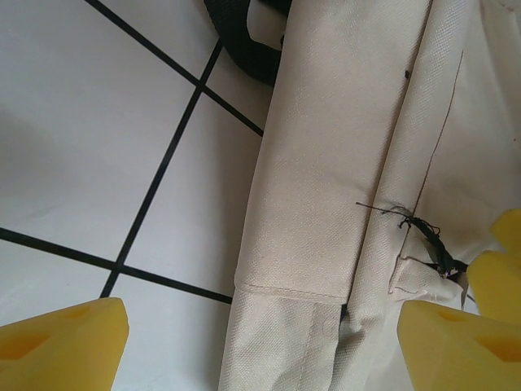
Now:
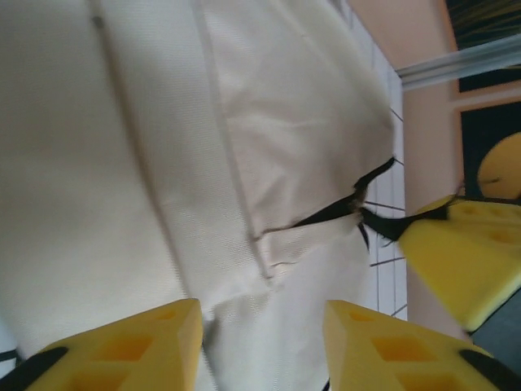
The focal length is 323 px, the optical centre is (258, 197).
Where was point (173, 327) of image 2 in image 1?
on the gripper
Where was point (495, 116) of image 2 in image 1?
out of view
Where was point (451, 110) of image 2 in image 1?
out of view
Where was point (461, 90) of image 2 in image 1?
out of view
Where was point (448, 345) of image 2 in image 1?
on the gripper
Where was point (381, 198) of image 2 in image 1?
hidden
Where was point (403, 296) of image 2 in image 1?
out of view
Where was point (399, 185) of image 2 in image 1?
hidden
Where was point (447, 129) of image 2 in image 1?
out of view
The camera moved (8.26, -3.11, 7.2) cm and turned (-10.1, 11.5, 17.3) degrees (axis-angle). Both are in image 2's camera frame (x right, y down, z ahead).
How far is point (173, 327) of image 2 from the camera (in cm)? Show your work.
Same point in image 1: it moves with the camera, so can't triangulate
Estimated depth ≈ 7.3 cm
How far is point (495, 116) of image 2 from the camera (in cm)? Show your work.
Same point in image 1: out of view, so can't triangulate
Estimated depth ≈ 66.6 cm
